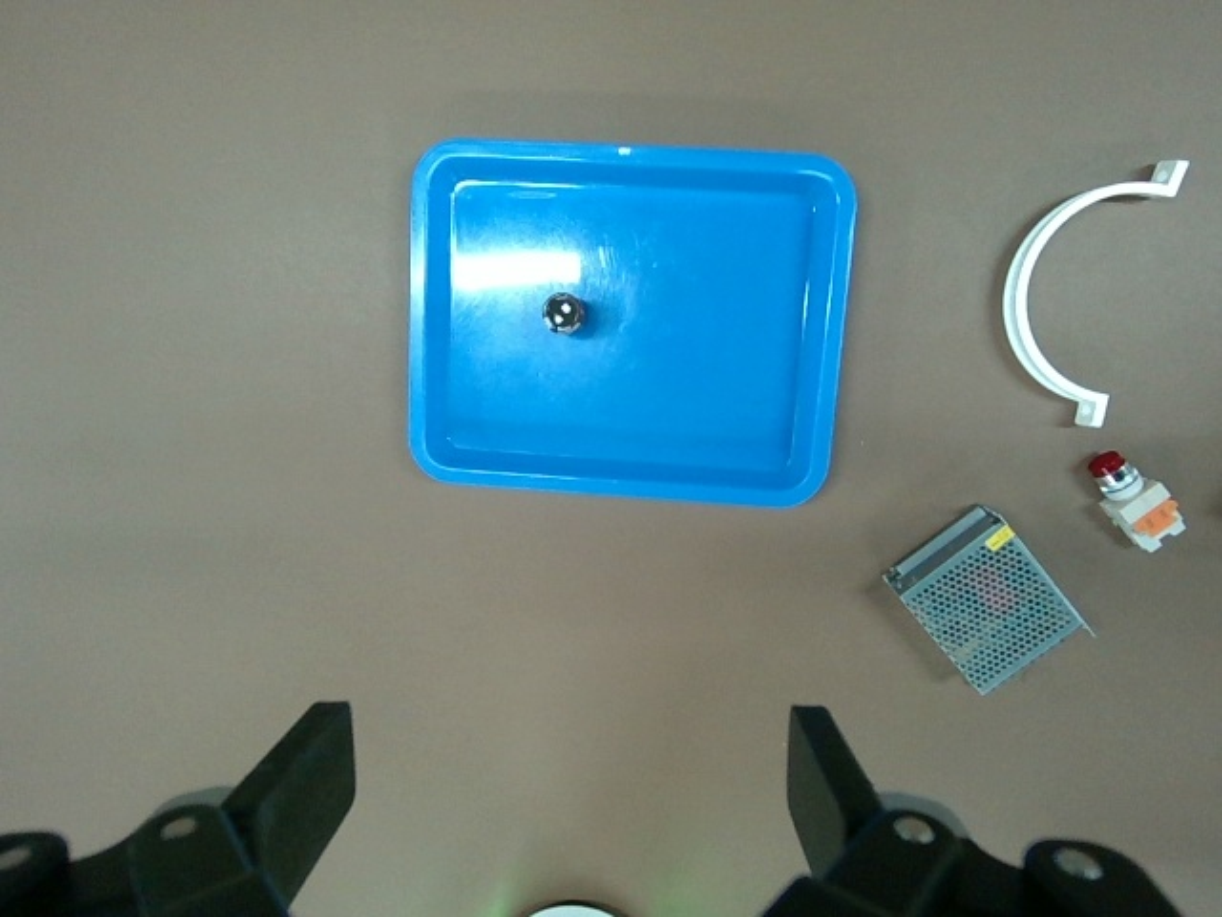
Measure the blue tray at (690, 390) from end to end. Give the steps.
True span: about 33.0 cm
Opposite edges: (411, 312), (840, 332)
Span in pixels = sqrt((840 - 411)^2 + (332 - 312)^2) = 429 px
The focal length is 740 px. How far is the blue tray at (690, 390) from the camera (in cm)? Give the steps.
Depth = focal length * true span / span in pixels = 740 * 33.0 / 429 = 56.9 cm
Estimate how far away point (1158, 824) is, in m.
0.641
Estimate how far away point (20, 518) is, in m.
0.657
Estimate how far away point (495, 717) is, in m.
0.663
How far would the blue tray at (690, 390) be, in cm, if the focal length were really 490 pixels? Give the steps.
Depth = focal length * true span / span in pixels = 490 * 33.0 / 429 = 37.7 cm
